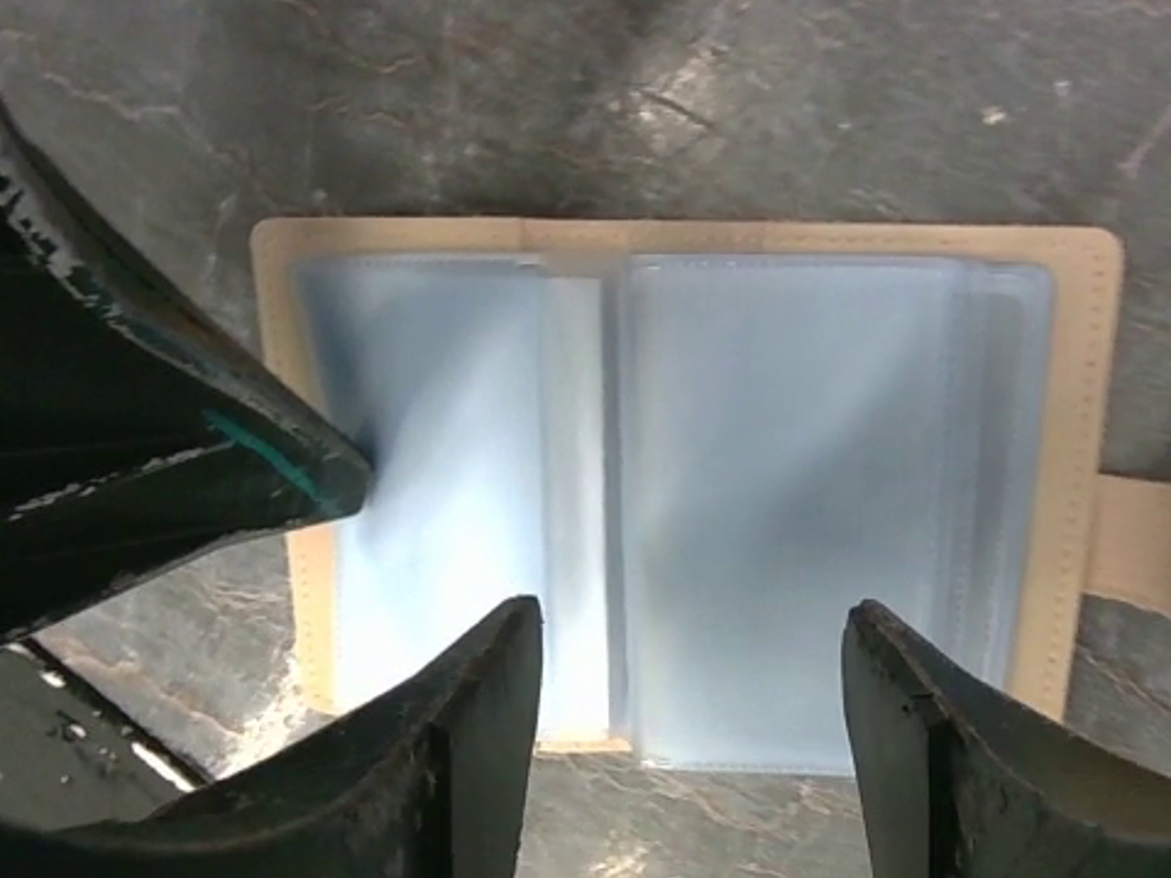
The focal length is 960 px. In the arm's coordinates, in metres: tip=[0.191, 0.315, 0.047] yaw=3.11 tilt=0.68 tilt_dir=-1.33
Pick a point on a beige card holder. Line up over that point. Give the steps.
Beige card holder: at (1159, 556)
Where the gripper would land: (725, 564)
Error right in the image ≈ 0.077 m
Error up in the image ≈ 0.004 m
Image right, in the arm's axes = (cos(yaw), sin(yaw)) = (cos(3.11), sin(3.11)) = (-1.000, 0.032)
Image up, in the arm's axes = (-sin(yaw), cos(yaw)) = (-0.032, -1.000)
Move = error right × image right + error up × image up = 0.077 × (-1.000, 0.032) + 0.004 × (-0.032, -1.000) = (-0.077, -0.002) m
New position = tip + move = (0.191, 0.315) + (-0.077, -0.002) = (0.114, 0.313) m
Distance to move = √((-0.077)² + (-0.002)²) = 0.077 m
Lined up to begin with (within 0.02 m)? 0.077 ≥ 0.02, so no
